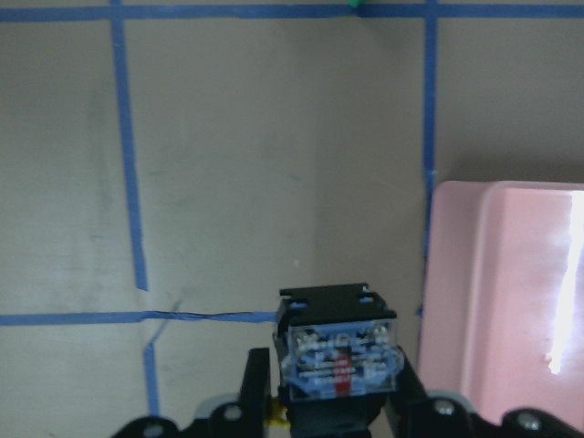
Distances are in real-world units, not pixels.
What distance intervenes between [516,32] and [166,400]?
415 millimetres

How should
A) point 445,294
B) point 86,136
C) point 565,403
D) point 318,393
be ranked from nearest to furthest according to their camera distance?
point 318,393 → point 445,294 → point 86,136 → point 565,403

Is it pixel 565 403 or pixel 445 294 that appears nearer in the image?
pixel 445 294

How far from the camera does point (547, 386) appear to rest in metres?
0.374

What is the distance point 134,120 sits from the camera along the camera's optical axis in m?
0.327

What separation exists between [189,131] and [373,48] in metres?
0.155

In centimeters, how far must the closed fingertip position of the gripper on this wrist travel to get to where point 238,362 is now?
22.3

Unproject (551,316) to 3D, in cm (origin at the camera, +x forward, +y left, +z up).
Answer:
(36.3, -22.2, -8.2)

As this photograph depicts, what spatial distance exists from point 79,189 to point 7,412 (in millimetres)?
212

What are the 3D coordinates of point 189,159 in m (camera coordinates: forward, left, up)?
(0.333, 0.082, 0.048)

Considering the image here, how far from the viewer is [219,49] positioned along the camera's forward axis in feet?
1.047

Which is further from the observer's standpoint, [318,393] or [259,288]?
[259,288]

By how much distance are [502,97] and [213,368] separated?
325 mm

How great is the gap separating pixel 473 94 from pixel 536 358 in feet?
0.767

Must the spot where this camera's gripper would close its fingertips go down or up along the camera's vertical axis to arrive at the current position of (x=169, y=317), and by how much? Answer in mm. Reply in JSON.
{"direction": "down", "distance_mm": 24}

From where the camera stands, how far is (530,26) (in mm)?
323

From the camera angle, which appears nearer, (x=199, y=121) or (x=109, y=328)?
(x=199, y=121)

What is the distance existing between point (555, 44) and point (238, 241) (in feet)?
0.958

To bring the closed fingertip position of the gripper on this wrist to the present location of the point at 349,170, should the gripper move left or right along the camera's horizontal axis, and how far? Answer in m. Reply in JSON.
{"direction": "right", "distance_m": 0.032}

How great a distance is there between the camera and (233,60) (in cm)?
32.1

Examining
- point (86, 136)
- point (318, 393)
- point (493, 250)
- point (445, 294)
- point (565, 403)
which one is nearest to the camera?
point (318, 393)

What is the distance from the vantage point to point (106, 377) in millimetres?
364

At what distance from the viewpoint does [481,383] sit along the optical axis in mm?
372

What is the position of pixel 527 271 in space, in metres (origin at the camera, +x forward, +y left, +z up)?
(0.356, -0.198, -0.043)

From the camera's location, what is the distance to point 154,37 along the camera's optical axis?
316mm

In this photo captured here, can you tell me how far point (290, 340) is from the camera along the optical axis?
12.2cm

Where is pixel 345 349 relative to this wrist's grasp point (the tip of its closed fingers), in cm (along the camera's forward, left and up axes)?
(-3.9, -0.3, 2.1)
